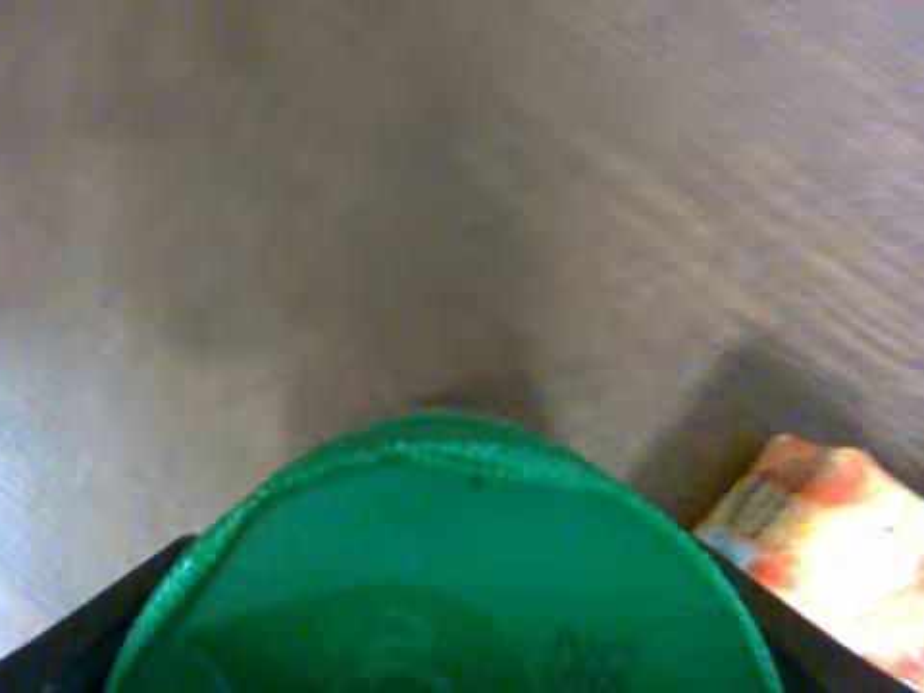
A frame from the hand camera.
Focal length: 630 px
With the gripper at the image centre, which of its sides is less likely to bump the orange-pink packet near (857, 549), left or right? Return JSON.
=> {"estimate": "left"}
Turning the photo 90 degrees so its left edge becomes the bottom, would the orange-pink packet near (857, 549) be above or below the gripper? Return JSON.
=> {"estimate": "above"}
